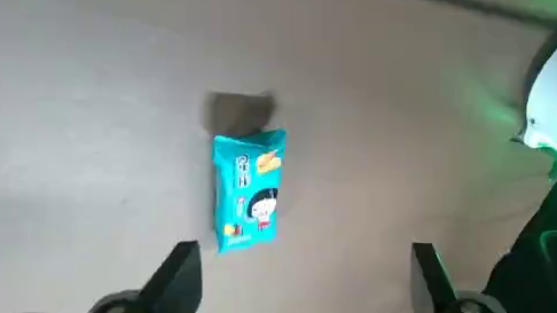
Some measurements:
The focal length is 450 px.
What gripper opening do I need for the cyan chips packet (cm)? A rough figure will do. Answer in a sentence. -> The physical width of the cyan chips packet comes out to 5cm.
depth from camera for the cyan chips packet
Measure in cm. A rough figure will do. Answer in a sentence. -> Relative to the camera, the cyan chips packet sits at a depth of 32cm.
